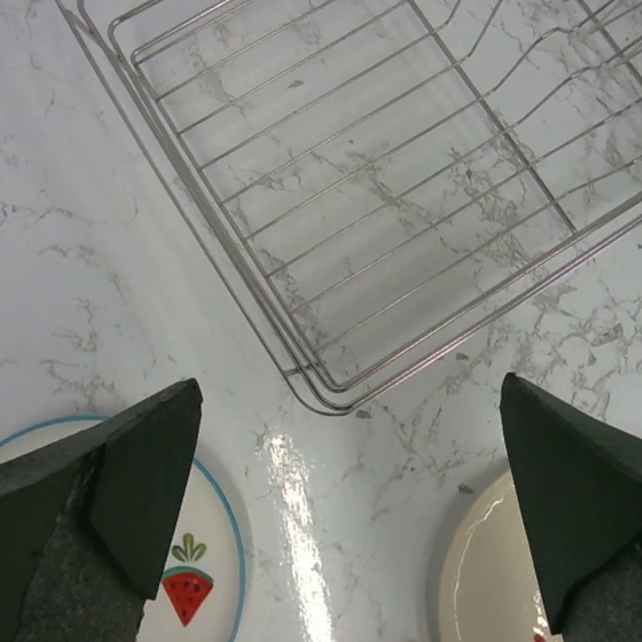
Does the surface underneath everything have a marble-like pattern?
Yes, with grey veining.
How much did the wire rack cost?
The photo can't tell me what it cost.
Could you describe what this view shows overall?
A silver wire rack sits on a white, marble-patterned surface. Two plates are partly visible near the bottom: a pale one with a blue rim and a red fruit design on the left, and a cream one on the right. The dark fingers of a gripper reach in from both lower sides.
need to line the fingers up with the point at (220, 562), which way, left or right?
left
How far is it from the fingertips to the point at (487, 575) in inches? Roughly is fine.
10 in
